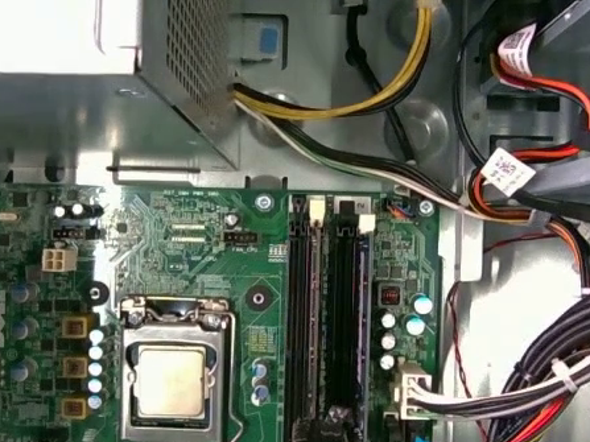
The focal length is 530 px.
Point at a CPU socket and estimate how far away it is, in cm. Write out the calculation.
Position in the image: (176, 338)
Edge pixels: (122, 375), (225, 375)
Size in pixels = 225 - 122 = 103 px
Physical size ≈ 4.6 cm
Depth = focal length · physical size / size in pixels = 530 · 4.6 / 103 = 23.7 cm
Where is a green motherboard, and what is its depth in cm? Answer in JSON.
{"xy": [17, 305], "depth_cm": 24.2}
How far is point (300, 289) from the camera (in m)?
0.23
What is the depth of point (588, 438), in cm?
25.3
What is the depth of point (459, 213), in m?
0.24
